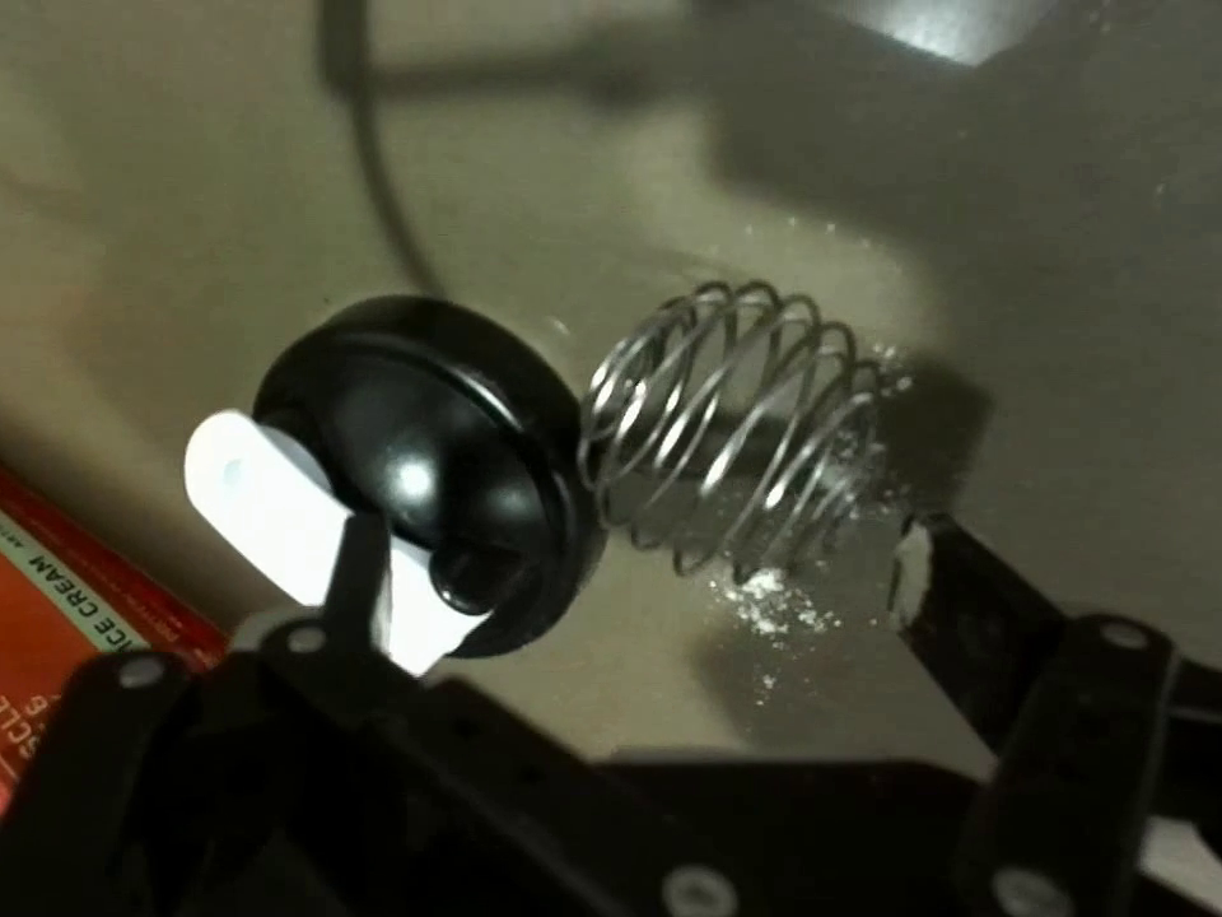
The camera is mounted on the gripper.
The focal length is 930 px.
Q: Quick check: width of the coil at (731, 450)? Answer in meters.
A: Probably around 0.063 meters.
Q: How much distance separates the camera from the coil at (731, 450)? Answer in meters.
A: I'd estimate 0.202 meters.
